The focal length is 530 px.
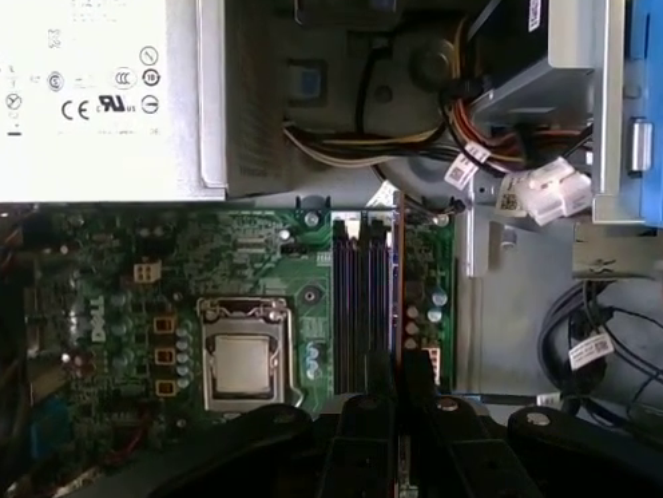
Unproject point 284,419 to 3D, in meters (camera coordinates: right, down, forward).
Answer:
(-0.010, 0.035, 0.112)

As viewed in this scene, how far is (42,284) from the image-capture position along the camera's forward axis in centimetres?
30.8

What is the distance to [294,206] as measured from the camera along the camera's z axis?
304 millimetres

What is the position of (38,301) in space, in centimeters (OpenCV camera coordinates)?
(-16.7, 3.0, 30.9)

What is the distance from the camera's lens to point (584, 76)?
154 millimetres

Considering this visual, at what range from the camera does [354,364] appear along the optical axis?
29.9cm

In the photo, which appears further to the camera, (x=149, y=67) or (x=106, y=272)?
(x=106, y=272)

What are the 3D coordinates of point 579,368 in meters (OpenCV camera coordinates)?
(0.131, 0.063, 0.274)

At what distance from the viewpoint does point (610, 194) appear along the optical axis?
0.146 metres

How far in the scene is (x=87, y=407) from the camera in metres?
0.316

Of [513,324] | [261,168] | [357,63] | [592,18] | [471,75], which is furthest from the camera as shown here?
[513,324]

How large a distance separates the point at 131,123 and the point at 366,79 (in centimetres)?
17.1

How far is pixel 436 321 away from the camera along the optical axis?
29.9cm

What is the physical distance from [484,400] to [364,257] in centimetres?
10.5

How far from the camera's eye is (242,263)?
0.301 metres

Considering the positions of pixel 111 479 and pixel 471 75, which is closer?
pixel 111 479

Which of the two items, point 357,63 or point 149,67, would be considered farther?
point 357,63

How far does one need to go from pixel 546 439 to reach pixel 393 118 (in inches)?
8.80

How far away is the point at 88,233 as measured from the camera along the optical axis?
0.303 metres

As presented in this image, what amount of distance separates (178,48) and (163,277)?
0.587 ft

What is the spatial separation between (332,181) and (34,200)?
172 mm

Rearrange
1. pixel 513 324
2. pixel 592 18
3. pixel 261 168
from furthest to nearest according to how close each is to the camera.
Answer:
pixel 513 324 > pixel 261 168 > pixel 592 18

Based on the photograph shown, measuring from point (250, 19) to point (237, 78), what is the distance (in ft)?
0.133
